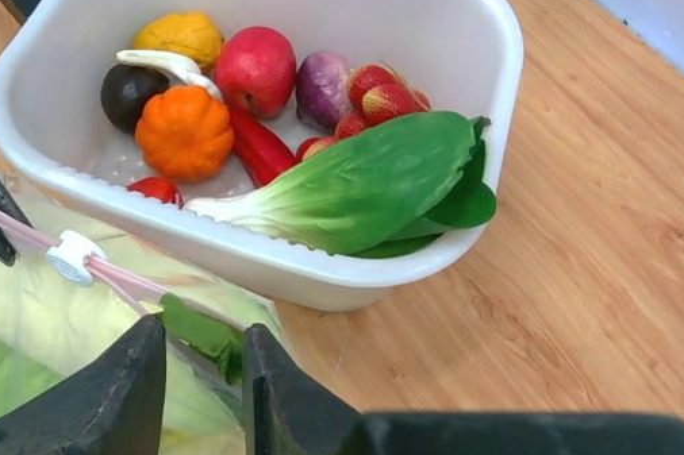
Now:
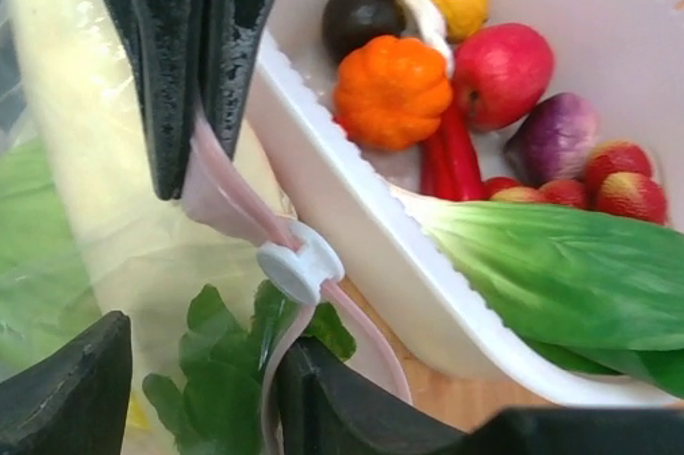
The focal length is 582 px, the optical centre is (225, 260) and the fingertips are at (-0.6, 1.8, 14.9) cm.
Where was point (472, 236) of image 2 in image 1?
[288, 203]
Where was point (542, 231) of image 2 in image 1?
[327, 170]
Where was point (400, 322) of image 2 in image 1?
[296, 295]
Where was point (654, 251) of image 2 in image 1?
[400, 139]
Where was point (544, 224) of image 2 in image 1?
[326, 165]
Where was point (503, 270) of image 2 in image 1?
[320, 213]
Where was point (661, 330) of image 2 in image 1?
[429, 190]
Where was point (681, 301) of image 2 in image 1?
[430, 163]
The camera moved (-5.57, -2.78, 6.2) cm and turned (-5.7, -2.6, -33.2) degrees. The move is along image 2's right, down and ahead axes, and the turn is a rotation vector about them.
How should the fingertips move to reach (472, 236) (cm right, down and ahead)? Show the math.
Same point in image 1: (288, 203)
Lens distortion: small
Corrected for the turn = (288, 203) rotated by (5.7, 2.6, 33.2) degrees = (352, 199)
Shift in x = 352 - 472 = -120 px
Pixels from centre = 352 - 225 = 127 px
Depth = (focal length * move right - pixels from centre * move ahead) / shift = (582 * (-5.57) - 127 * 6.2) / (-120) = (-3241.74 - 787.4) / (-120) = -4029.14 / (-120) = 33.6 cm
Right of the camera ~ 14.4 cm
Down from the camera ~ -1.3 cm
From the fingertips = (right, down, depth) - fingertips = (14.4, -1.3, 33.6) - (-0.6, 1.8, 14.9) = (15.0, -3.1, 18.7) cm
Between the fingers? no
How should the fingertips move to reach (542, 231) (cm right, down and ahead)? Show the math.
Same point in image 1: (327, 170)
Lens distortion: small
Corrected for the turn = (327, 170) rotated by (5.7, 2.6, 33.2) degrees = (405, 192)
Shift in x = 405 - 542 = -137 px
Pixels from centre = 405 - 225 = 180 px
Depth = (focal length * move right - pixels from centre * move ahead) / shift = (582 * (-5.57) - 180 * 6.2) / (-137) = (-3241.74 - 1116) / (-137) = -4357.74 / (-137) = 31.8 cm
Right of the camera ~ 17.5 cm
Down from the camera ~ -1.6 cm
From the fingertips = (right, down, depth) - fingertips = (17.5, -1.6, 31.8) - (-0.6, 1.8, 14.9) = (18.1, -3.4, 16.9) cm
Between the fingers? no
